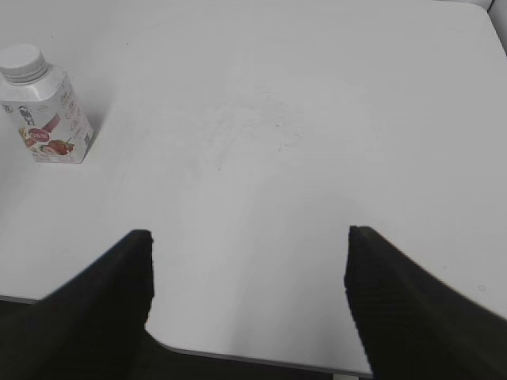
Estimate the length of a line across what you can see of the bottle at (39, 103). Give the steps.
Real span ≈ 12.8 cm
Endpoints: (13, 46), (67, 162)
Span in pixels = √((67 − 13)² + (162 − 46)²) = 128 px
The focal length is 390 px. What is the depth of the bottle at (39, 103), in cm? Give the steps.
Depth = focal length × real span ÷ span in pixels = 390 × 12.8 ÷ 128 = 39.0 cm
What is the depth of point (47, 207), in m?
0.407
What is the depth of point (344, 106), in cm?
50.3
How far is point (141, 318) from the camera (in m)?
0.109
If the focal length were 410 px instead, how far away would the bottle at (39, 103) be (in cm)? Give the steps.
Depth = focal length × real span ÷ span in pixels = 410 × 12.8 ÷ 128 = 41.0 cm
